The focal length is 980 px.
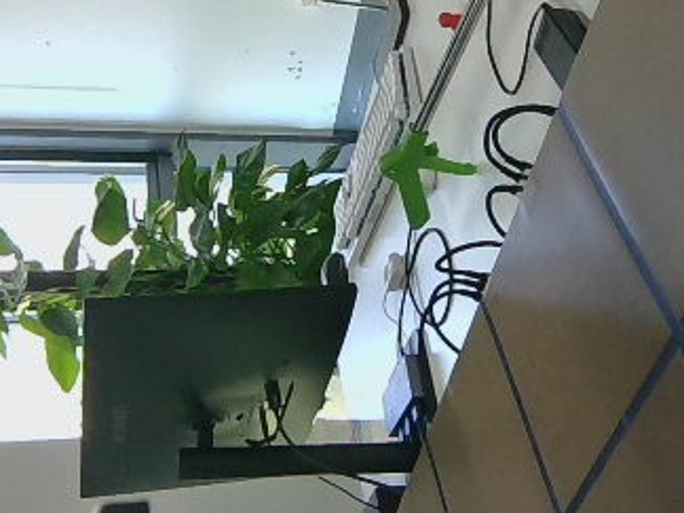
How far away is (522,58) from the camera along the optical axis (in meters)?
1.030

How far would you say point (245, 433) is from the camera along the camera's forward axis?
136.2 centimetres

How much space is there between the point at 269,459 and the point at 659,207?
31.14 inches

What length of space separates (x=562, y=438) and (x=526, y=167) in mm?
264

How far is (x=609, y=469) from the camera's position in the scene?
2.404 feet

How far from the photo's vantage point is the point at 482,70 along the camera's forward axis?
1150 millimetres

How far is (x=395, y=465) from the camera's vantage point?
1.347m

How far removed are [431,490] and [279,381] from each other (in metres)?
0.265

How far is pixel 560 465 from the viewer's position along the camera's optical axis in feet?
2.656

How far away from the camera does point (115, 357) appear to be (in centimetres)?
118.0

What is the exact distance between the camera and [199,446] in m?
1.343

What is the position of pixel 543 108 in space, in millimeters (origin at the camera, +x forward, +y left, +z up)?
(869, -181, 132)

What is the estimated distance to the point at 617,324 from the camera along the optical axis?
0.715 m

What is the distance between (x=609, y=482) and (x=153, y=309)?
57.9 centimetres

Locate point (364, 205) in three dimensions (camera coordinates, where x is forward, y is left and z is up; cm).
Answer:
(156.0, -3.5, 8.1)

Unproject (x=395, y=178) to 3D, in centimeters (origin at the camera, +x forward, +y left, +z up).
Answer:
(115.0, -6.3, 9.2)

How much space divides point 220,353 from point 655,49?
0.716 meters
